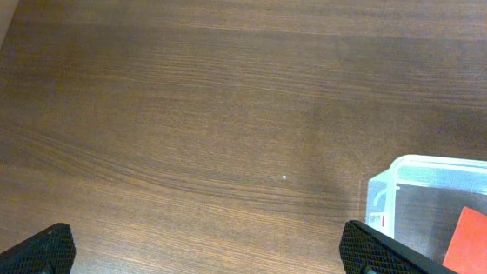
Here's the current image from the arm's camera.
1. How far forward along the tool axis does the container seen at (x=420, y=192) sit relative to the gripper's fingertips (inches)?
8.4 in
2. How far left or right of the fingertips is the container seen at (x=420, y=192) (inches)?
right 10.4 in
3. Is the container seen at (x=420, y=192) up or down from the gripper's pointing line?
down
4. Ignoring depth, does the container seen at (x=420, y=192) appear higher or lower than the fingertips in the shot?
higher
